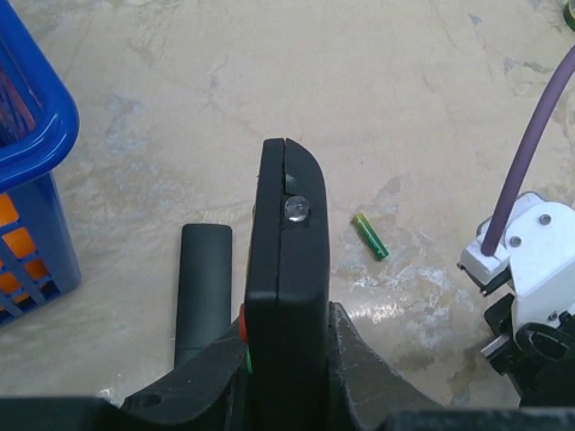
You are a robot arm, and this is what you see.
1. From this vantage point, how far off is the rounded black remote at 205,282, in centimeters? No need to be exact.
34
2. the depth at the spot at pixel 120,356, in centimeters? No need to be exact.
32
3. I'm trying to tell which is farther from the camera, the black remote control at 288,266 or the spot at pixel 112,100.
spot at pixel 112,100
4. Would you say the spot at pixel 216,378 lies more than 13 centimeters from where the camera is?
No
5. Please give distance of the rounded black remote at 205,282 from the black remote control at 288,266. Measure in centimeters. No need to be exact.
27
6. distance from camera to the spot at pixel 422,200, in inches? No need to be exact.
17
